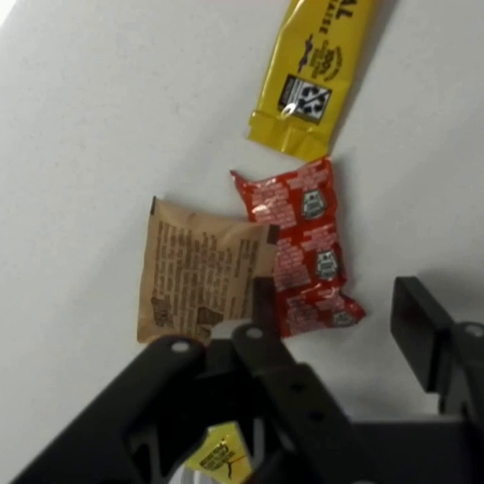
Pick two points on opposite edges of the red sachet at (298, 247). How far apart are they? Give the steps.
Real size: about 6.0 cm
Opposite edges: (282, 174), (317, 328)
Size in the image = sqrt((317 - 282)^2 + (328 - 174)^2) = 158 px
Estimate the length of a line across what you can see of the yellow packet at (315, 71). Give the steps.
Real size: about 2.7 cm
Opposite edges: (272, 57), (350, 83)
Size in the image = sqrt((350 - 272)^2 + (83 - 57)^2) = 82 px
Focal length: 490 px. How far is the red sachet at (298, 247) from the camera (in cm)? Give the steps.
Distance from the camera = focal length * real size / size in the image = 490 * 6.0 / 158 = 18.6 cm
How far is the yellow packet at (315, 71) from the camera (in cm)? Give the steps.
Distance from the camera = focal length * real size / size in the image = 490 * 2.7 / 82 = 16.1 cm
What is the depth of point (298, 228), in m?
0.17
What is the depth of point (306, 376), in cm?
10.0
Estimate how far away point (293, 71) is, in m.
0.16
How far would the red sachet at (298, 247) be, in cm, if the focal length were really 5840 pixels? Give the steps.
Distance from the camera = focal length * real size / size in the image = 5840 * 6.0 / 158 = 221.8 cm
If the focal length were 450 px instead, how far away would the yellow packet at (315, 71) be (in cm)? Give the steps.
Distance from the camera = focal length * real size / size in the image = 450 * 2.7 / 82 = 14.8 cm
